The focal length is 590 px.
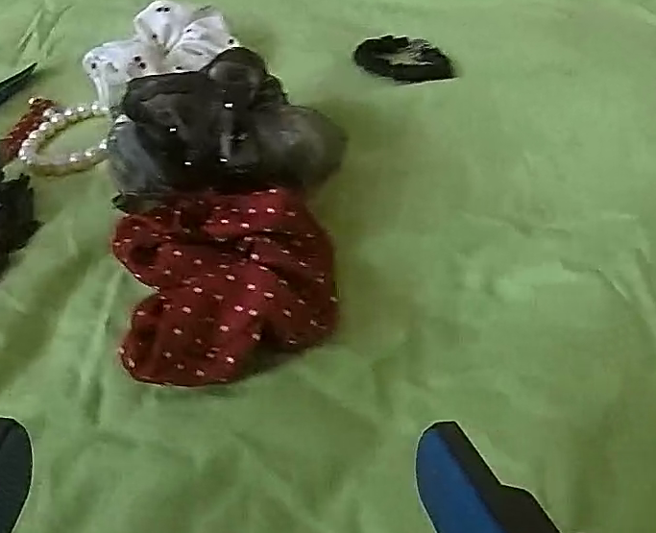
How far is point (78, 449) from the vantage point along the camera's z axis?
0.563ft

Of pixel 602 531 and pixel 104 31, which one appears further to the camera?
pixel 104 31

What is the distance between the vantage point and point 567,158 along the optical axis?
0.269 m

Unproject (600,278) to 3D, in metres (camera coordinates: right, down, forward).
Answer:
(0.111, 0.004, 0.222)

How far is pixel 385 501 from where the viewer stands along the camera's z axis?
0.163 meters

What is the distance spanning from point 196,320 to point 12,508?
0.321 feet

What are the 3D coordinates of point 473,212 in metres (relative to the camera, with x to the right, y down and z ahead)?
(0.063, -0.023, 0.248)

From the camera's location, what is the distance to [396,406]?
0.619 ft

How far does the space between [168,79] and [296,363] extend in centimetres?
11.5

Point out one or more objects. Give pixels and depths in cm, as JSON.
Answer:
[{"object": "red dotted fabric scrunchie", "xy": [230, 288], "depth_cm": 18.8}]

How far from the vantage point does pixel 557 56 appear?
319 mm

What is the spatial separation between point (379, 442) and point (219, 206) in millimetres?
100

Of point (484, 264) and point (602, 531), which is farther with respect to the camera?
point (484, 264)

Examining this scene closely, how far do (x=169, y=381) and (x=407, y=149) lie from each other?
0.514 feet

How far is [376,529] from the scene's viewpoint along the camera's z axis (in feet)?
0.514

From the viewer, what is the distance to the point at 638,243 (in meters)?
0.234

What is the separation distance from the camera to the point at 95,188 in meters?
0.266

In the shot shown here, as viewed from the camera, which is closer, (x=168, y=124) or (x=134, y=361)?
(x=134, y=361)
